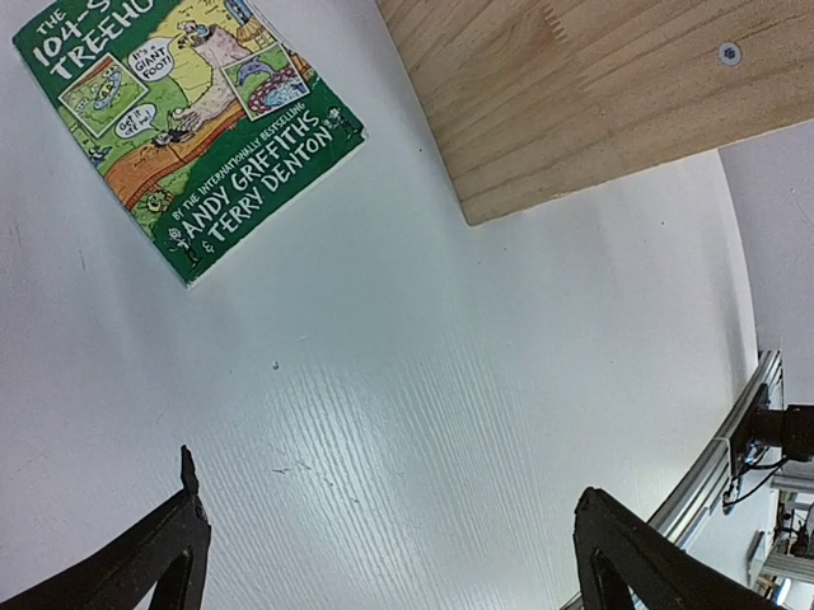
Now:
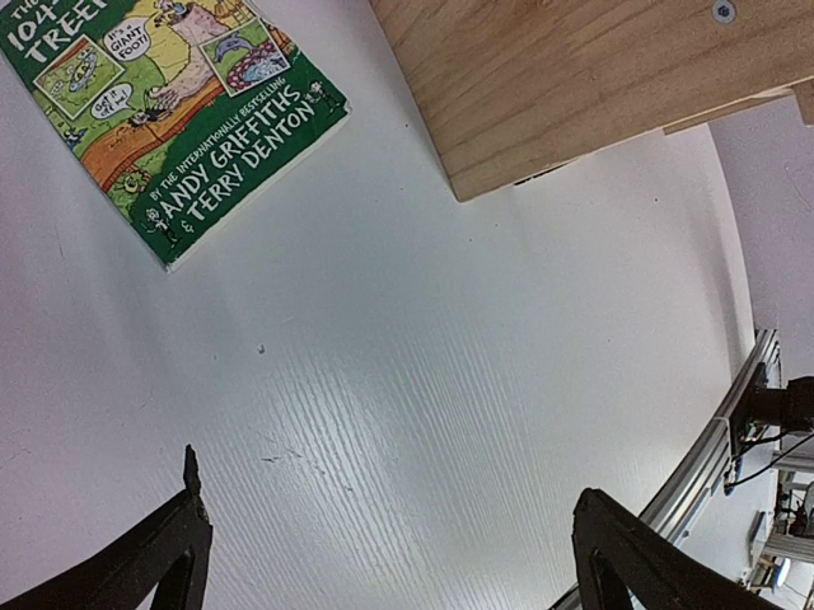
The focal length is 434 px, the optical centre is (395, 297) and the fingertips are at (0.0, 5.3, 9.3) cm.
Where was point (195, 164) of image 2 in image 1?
[216, 186]
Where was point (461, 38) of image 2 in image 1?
[475, 67]
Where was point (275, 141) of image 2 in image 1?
[294, 166]
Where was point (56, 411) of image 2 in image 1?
[74, 417]
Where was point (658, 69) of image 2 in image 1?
[664, 107]
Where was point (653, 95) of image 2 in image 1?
[659, 133]
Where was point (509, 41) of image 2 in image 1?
[522, 73]
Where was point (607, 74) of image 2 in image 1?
[616, 110]
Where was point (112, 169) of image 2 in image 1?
[136, 188]
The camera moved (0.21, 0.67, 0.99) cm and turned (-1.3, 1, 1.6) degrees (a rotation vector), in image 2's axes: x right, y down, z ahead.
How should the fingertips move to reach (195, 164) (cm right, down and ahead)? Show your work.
Same point in image 1: (216, 186)
Lens distortion: too large to triangulate
Estimated depth ≈ 19.4 cm
Right of the camera ≈ -10.0 cm
Down from the camera ≈ -6.7 cm
Offset = (right, down, depth) - fingertips = (-10.0, -6.7, 19.4) - (0.0, 5.3, 9.3) = (-10.0, -12.0, 10.1) cm
Between the fingers? no
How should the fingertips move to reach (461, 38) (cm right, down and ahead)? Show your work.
Same point in image 1: (475, 67)
Lens distortion: too large to triangulate
Estimated depth ≈ 22.7 cm
Right of the camera ≈ 3.9 cm
Down from the camera ≈ -15.6 cm
Offset = (right, down, depth) - fingertips = (3.9, -15.6, 22.7) - (0.0, 5.3, 9.3) = (3.9, -20.9, 13.4) cm
Between the fingers? no
